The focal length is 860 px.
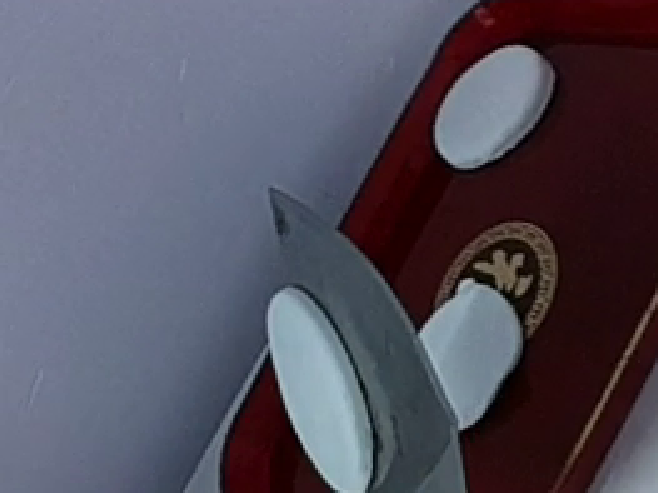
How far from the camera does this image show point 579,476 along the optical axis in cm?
21.7

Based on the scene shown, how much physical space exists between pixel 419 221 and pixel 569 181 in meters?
0.076

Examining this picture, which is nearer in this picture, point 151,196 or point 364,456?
point 364,456

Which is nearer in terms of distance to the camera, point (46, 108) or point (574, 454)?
point (574, 454)

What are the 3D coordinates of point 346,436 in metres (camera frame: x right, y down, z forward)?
(0.004, 0.042, 0.186)

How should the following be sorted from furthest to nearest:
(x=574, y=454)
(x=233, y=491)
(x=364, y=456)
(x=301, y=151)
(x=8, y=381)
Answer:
(x=301, y=151) > (x=8, y=381) > (x=233, y=491) > (x=574, y=454) > (x=364, y=456)

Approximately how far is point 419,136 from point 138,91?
12.4cm

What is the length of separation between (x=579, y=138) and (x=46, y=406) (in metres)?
0.267

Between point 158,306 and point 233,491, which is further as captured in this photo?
point 158,306

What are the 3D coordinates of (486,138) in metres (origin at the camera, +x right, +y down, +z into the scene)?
(0.060, -0.042, 0.326)

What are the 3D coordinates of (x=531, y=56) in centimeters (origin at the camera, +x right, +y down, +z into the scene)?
(7.7, -7.5, 32.4)

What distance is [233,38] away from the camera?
15.12 inches

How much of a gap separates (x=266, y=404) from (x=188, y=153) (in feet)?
0.395

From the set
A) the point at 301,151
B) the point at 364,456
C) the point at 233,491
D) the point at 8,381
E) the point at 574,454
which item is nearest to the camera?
the point at 364,456

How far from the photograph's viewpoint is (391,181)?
1.172 ft

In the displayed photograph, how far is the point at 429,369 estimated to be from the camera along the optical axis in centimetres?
16.1

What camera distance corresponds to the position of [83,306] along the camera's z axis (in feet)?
1.275

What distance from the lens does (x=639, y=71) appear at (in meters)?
0.288

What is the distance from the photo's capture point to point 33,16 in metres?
0.345

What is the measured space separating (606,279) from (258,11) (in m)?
0.211

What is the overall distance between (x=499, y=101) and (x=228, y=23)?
130mm

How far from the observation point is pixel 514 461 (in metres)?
0.248

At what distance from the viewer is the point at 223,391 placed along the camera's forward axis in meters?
0.429
